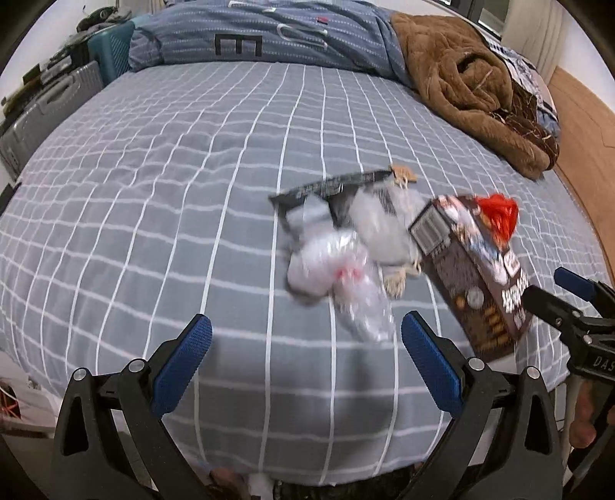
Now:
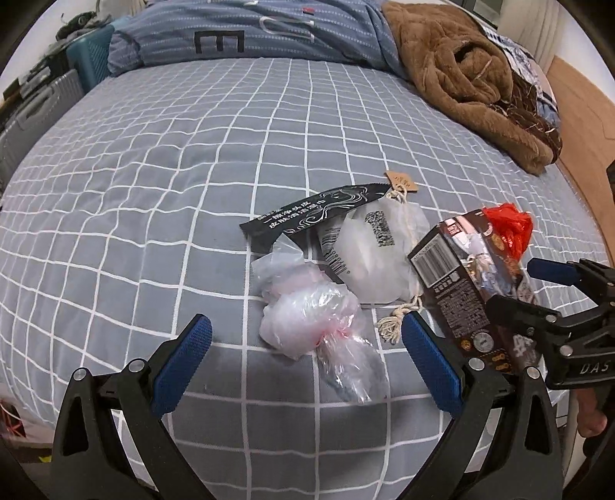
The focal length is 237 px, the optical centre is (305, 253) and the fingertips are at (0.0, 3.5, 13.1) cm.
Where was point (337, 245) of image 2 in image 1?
[351, 211]
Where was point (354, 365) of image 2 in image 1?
[367, 304]
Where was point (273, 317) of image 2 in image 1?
[300, 258]
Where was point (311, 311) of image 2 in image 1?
[333, 251]
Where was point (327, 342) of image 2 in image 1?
[344, 281]
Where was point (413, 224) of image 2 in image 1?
[413, 205]
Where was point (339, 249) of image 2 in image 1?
[352, 214]
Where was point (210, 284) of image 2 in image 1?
[242, 240]
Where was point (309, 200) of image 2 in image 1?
[326, 181]
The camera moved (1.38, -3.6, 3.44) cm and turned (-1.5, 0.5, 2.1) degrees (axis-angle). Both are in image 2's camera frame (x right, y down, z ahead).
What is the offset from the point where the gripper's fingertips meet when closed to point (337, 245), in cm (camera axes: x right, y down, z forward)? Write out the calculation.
In image 1: (351, 211)
Lens distortion: small
Without the rotation = (351, 211) rotated by (1.5, -0.5, -2.1) degrees = (347, 203)
Shift in y = 203 − 245 = -42 px
Pixels from centre = 203 − 253 = -50 px
Depth = (focal length × move down − pixels from centre × move ahead) / shift = (237 × (-3.6) − (-50) × 3.44) / (-42) = (-853.2 − (-172)) / (-42) = -681.2 / (-42) = 16.2 cm
Right of the camera = (x − centre x) × depth / focal length = (337 − 305) × 16.2 / 237 = 2.2 cm
Down from the camera = (y − centre y) × depth / focal length = (245 − 253) × 16.2 / 237 = -0.5 cm
From the fingertips = (right, down, depth) − fingertips = (2.2, -0.5, 16.2) − (0.0, 3.5, 13.1) = (2.2, -4.0, 3.1) cm
Is that point where the fingertips would close? no
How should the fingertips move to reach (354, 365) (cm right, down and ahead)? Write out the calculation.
In image 1: (367, 304)
Lens distortion: too large to triangulate
Estimated depth ≈ 12.5 cm
Right of the camera ≈ 2.9 cm
Down from the camera ≈ 6.6 cm
From the fingertips = (right, down, depth) − fingertips = (2.9, 6.6, 12.5) − (0.0, 3.5, 13.1) = (2.9, 3.1, -0.6) cm
Is that point where the fingertips would close? no
